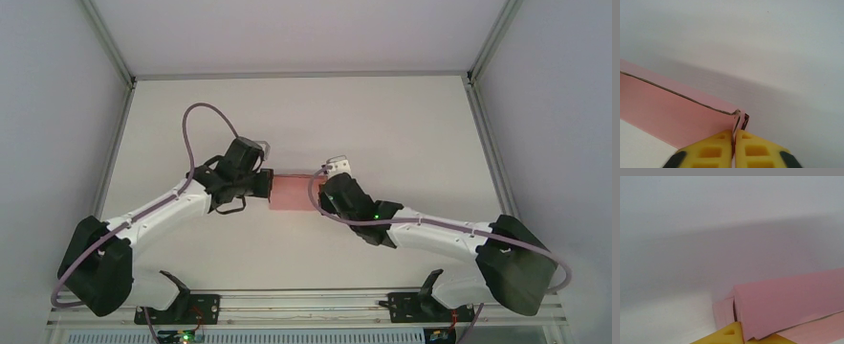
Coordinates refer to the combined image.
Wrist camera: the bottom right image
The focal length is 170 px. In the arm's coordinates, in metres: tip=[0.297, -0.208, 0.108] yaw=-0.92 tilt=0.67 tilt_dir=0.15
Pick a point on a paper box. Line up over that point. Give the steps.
Paper box: pixel (810, 298)
Spot straight below the gripper: (715, 312)
Error right in the image ~ 0.037 m
Error up in the image ~ 0.019 m
Image right, in the arm's axes = (cos(yaw), sin(yaw)) = (cos(-0.92), sin(-0.92)) = (0.606, -0.796)
Image up, in the arm's axes = (-sin(yaw), cos(yaw)) = (0.796, 0.606)
Move = error right * image right + error up * image up = 0.037 * (0.606, -0.796) + 0.019 * (0.796, 0.606) = (0.038, -0.018) m
New position = tip + move = (0.297, -0.208) + (0.038, -0.018) = (0.335, -0.226) m
Length of the move = sqrt(0.038**2 + (-0.018)**2) = 0.042 m
Lined up already (within 0.02 m)? 0.042 >= 0.02, so no
